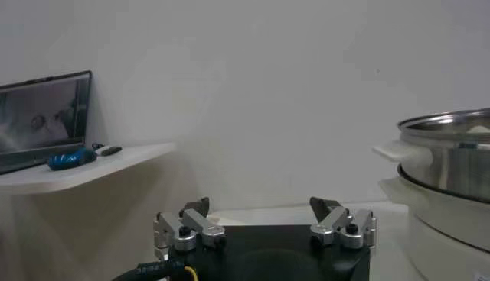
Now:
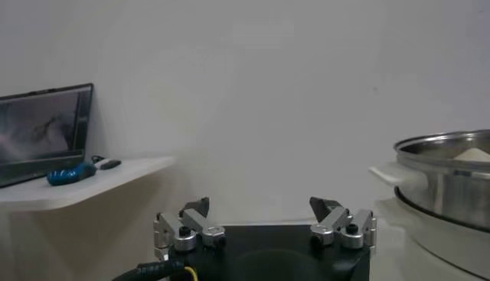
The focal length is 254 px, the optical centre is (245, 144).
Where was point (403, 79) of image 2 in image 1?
[406, 61]
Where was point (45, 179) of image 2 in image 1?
[46, 165]
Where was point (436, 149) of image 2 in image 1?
[441, 128]
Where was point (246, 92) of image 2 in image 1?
[247, 76]
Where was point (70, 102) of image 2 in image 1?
[68, 90]
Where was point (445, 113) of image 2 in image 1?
[449, 94]
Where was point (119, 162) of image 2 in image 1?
[120, 148]
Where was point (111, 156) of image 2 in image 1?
[111, 143]
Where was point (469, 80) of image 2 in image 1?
[474, 60]
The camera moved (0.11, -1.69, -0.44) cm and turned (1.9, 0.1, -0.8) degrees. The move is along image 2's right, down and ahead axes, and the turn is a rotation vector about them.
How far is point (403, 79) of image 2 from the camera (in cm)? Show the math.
Match in image 1: (406, 61)
Lens distortion: small
With the camera's turn undone = (406, 61) rotated by (-1.9, -0.1, 0.8) degrees = (405, 73)
Parallax in y = 73 - 79 = -6 px, too small to triangulate
Estimated depth: about 59.8 cm
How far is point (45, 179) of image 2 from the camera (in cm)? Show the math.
Match in image 1: (46, 165)
Lens distortion: small
With the camera's turn undone = (46, 165) rotated by (-1.9, -0.1, 0.8) degrees = (44, 171)
Parallax in y = 171 - 179 = -8 px, too small to triangulate
Estimated depth: about 52.5 cm
